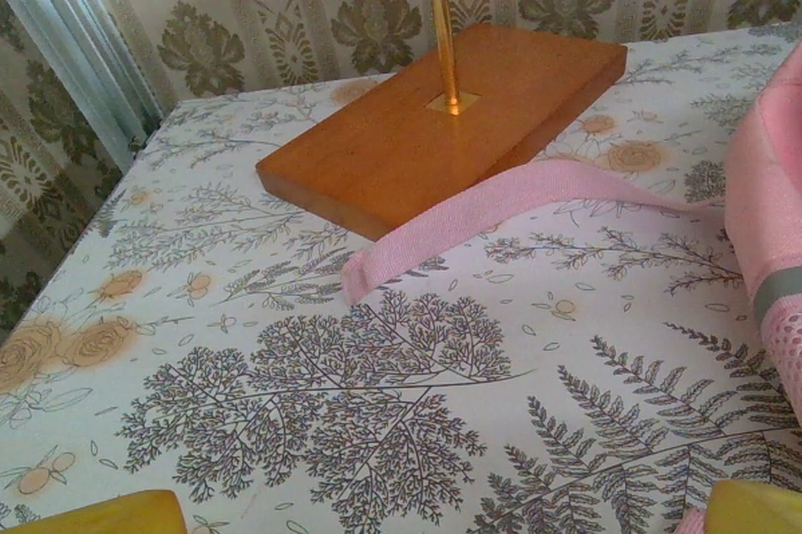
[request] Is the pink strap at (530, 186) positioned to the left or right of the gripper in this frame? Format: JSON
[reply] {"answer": "right"}
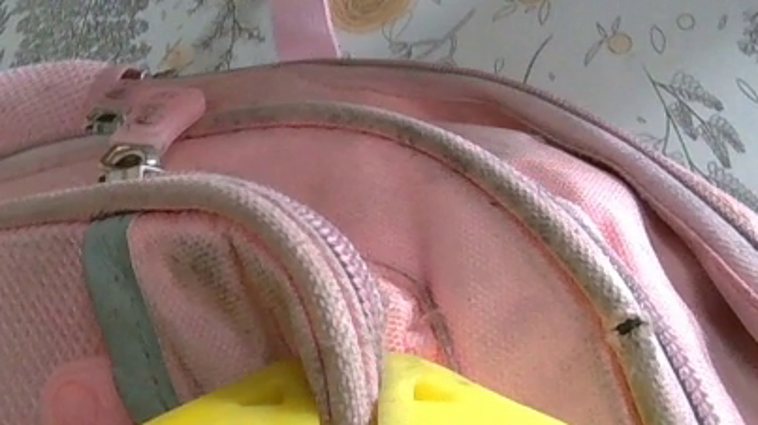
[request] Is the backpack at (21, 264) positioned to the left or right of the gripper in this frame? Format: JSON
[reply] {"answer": "left"}
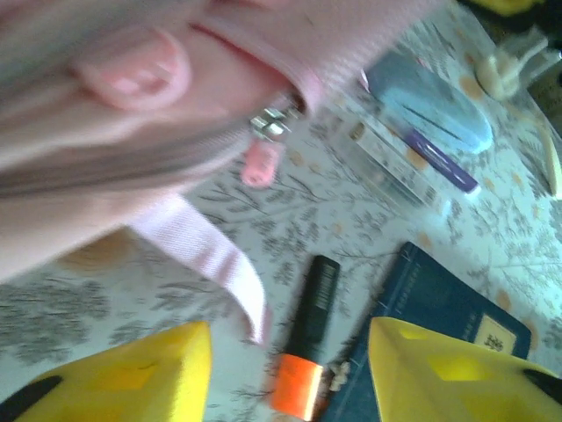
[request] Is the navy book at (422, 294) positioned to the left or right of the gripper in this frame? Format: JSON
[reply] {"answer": "right"}
